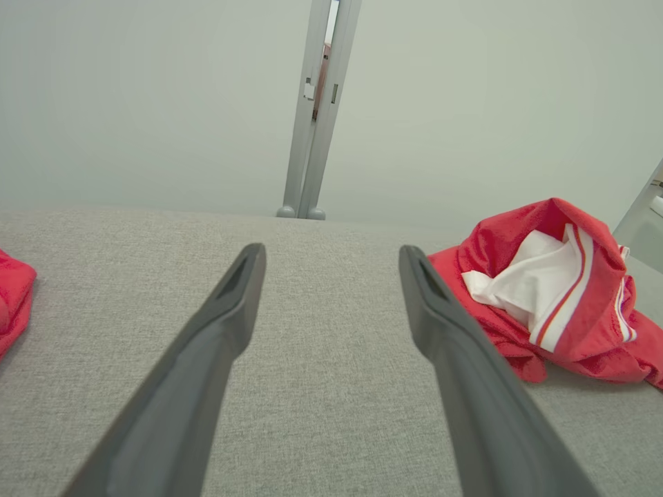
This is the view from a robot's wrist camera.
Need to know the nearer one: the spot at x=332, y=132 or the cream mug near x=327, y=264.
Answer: No cream mug in view.
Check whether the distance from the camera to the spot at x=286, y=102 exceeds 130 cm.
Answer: No.
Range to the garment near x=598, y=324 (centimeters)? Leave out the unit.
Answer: 24.0
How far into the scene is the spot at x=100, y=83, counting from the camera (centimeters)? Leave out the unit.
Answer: 52.8
